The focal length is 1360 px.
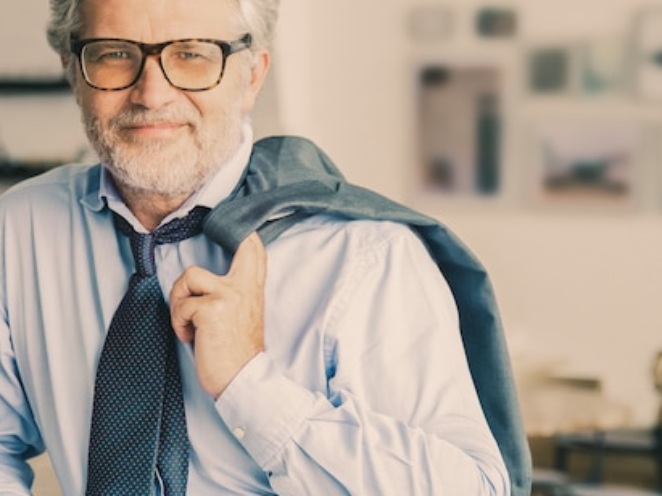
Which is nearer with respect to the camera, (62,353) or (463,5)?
(62,353)

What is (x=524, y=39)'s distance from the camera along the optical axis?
23.1ft

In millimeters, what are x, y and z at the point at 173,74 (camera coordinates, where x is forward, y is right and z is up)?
(1693, -198, 217)

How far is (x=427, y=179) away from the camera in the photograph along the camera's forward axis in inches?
285

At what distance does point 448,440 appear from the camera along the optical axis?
5.11ft

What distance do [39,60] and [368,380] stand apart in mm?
5818

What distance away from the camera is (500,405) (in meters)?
1.73

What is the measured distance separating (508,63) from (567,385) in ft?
6.14

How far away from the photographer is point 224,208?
168 centimetres

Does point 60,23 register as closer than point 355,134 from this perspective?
Yes

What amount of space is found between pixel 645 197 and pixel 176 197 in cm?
547

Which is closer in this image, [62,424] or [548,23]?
[62,424]

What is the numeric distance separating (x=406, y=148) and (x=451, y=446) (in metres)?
5.80

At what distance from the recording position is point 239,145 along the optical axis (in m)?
1.81

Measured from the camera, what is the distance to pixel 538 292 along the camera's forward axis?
275 inches

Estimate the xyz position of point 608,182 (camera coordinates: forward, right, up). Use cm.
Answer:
(694, 141, 33)

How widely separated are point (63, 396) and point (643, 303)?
5514 mm

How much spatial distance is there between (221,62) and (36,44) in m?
5.61

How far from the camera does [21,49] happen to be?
712 cm

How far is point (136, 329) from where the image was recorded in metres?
1.67

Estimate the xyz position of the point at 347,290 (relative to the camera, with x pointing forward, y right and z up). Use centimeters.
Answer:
(163, 2, -5)
